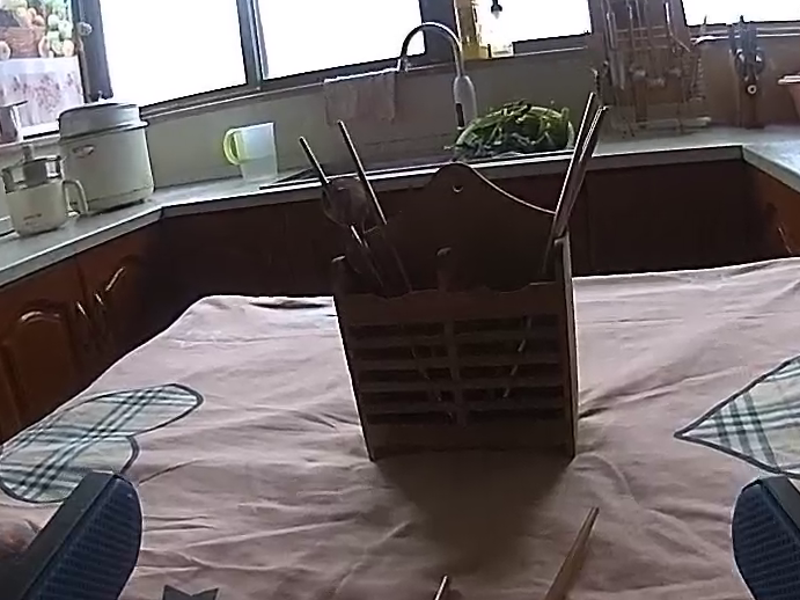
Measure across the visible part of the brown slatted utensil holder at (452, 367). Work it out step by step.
Real size ≈ 14.5 cm
Opposite edges: (349, 364), (574, 346)
Size in the image = √((574 − 349)² + (364 − 346)²) = 226 px
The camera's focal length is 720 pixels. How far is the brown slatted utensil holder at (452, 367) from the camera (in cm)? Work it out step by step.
Distance = focal length × real size ÷ size in the image = 720 × 14.5 ÷ 226 = 46.2 cm
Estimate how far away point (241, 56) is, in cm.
239.1
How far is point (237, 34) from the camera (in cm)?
237.8
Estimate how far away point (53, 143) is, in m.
1.855
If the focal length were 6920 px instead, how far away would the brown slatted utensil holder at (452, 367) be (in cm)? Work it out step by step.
Distance = focal length × real size ÷ size in the image = 6920 × 14.5 ÷ 226 = 444.0 cm
